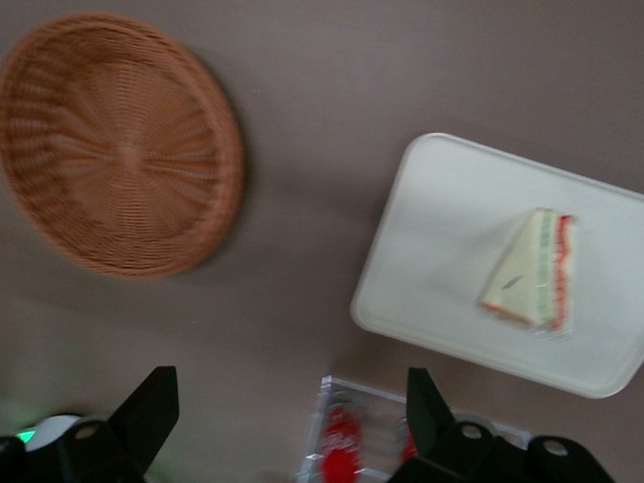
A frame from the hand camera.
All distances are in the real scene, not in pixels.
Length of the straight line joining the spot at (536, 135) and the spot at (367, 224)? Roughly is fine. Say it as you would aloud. twenty-one centimetres
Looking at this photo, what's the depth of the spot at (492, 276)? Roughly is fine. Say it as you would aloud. forty-nine centimetres
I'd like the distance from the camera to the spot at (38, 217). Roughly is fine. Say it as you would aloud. forty-eight centimetres
